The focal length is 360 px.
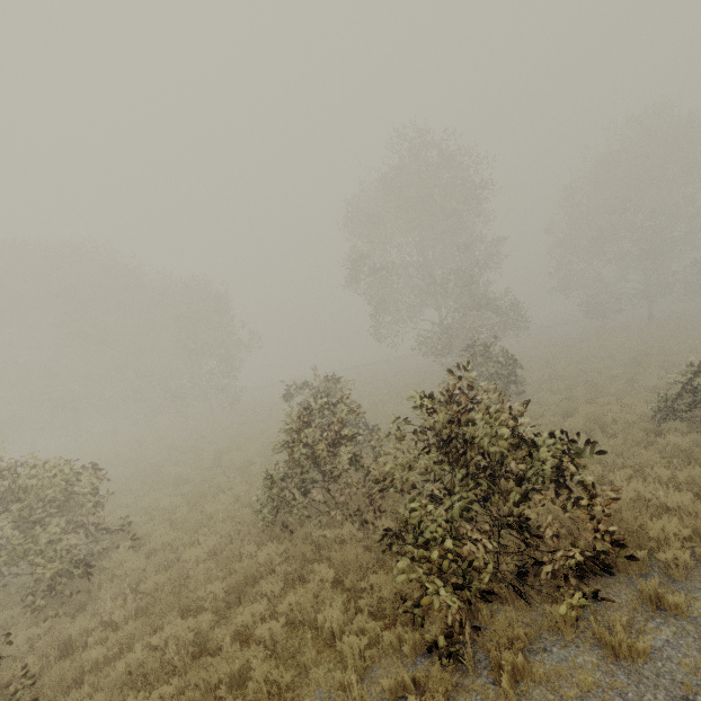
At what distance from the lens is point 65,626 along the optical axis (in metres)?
6.72

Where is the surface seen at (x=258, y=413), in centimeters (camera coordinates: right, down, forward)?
(-689, 473, 2710)

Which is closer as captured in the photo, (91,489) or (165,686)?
(165,686)

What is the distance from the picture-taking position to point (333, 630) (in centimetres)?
579

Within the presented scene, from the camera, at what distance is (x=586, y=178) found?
108 feet

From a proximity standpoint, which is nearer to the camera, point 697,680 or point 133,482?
point 697,680

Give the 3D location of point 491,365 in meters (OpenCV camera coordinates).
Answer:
(5.90, 0.65, 14.97)

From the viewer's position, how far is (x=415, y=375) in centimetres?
3033

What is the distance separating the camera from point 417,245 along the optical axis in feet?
92.1

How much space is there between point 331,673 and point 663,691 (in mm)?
4081

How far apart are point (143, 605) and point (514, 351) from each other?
1301 inches

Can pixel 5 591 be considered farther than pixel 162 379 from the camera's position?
No

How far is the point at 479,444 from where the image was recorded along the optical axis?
199 inches

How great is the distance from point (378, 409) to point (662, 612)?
53.0 ft

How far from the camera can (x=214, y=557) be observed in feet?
29.0

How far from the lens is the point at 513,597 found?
5687 mm

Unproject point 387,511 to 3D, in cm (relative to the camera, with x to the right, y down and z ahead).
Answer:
(90, 393, 875)

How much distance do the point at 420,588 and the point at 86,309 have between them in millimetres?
30864

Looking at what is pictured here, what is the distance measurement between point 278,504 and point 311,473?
1613 millimetres

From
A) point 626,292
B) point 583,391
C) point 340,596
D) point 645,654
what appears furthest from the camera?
point 626,292

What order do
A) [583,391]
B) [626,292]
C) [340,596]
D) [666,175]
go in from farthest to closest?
[626,292] → [666,175] → [583,391] → [340,596]

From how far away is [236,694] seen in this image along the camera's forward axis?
17.2 feet
